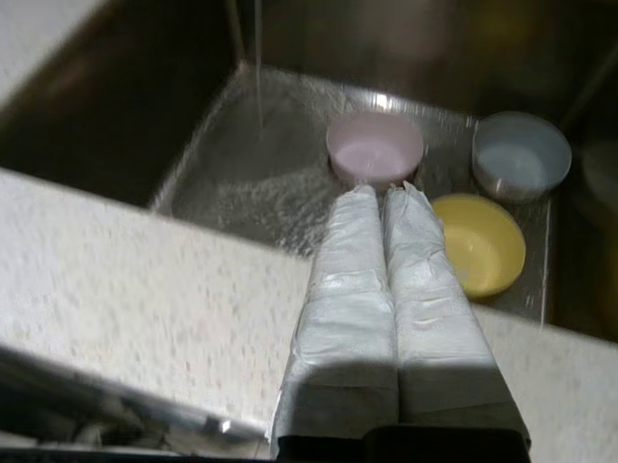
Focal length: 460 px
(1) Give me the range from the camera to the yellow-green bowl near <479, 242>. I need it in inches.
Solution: From the lens, the yellow-green bowl near <479, 242> is about 17.8 inches away.
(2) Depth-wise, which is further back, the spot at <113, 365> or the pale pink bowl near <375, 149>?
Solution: Of the spot at <113, 365> and the pale pink bowl near <375, 149>, the more remote from the camera is the pale pink bowl near <375, 149>.
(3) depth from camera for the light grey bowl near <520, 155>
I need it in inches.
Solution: The light grey bowl near <520, 155> is at a depth of 20.3 inches.
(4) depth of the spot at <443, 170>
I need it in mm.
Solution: From the viewpoint of this photo, the spot at <443, 170> is 536 millimeters away.
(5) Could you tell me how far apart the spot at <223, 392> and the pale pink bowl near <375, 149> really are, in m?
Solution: The Euclidean distance from the spot at <223, 392> to the pale pink bowl near <375, 149> measures 0.371 meters.
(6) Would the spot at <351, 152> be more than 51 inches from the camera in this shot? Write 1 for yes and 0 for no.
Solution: 0
